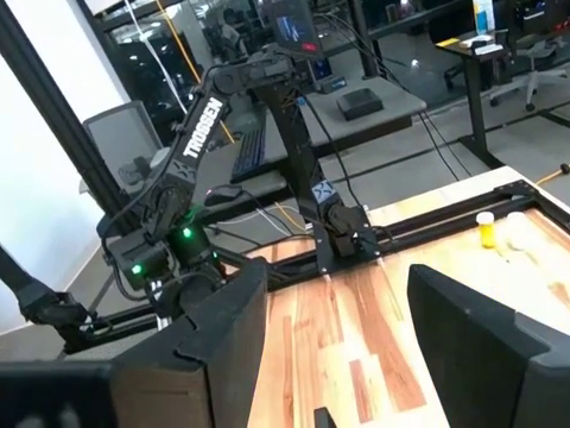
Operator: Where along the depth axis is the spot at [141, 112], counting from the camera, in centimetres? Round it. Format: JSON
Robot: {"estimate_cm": 272}
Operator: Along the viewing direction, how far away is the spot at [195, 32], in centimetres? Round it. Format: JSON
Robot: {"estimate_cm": 341}
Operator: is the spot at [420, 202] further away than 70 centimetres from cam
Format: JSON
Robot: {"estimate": true}
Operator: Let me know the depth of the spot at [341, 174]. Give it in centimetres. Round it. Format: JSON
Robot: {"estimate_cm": 324}
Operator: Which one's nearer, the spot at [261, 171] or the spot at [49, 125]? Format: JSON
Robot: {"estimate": "spot at [49, 125]"}
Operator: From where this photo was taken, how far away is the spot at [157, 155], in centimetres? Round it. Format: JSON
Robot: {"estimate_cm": 265}
